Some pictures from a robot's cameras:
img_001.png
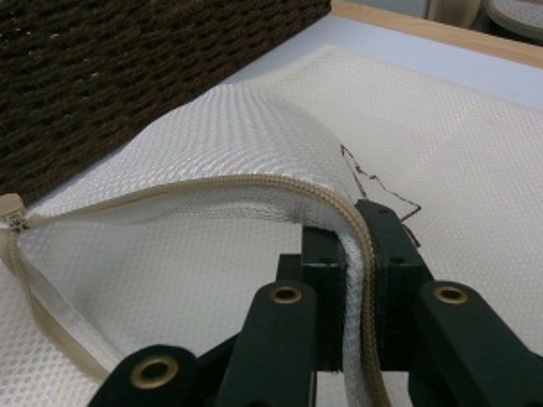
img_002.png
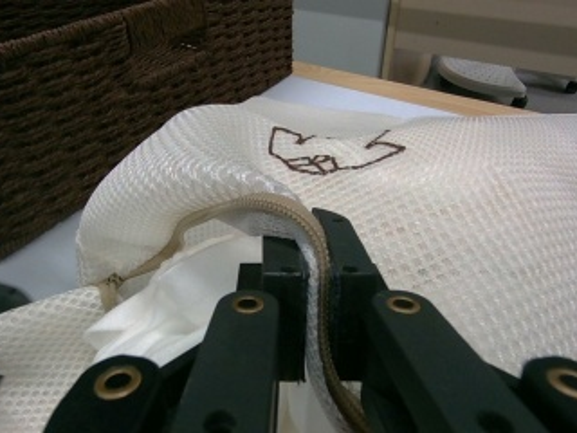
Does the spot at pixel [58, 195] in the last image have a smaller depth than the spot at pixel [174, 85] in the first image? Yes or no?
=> Yes.
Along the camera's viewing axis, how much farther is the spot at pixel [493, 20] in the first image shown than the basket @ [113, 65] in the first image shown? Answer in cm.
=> Roughly 124.6 cm.
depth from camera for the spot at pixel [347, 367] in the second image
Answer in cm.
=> Roughly 8.1 cm.
